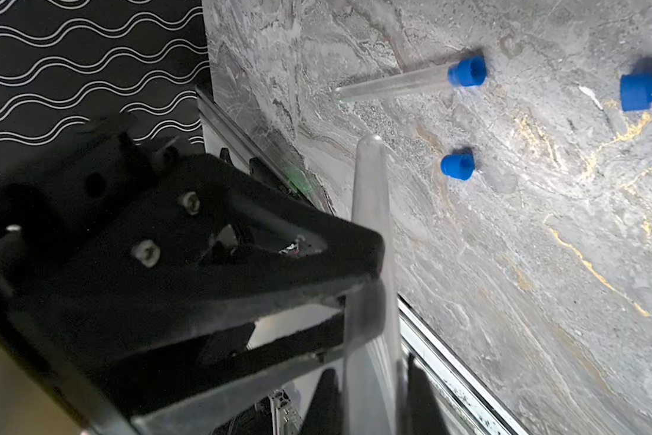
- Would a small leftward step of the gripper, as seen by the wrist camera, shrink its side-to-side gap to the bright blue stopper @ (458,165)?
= no
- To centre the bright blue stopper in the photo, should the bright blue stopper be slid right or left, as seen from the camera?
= left
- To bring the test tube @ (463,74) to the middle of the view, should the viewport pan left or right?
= right
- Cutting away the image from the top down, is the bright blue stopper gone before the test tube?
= no
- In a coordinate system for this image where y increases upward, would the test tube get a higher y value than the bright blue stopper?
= yes
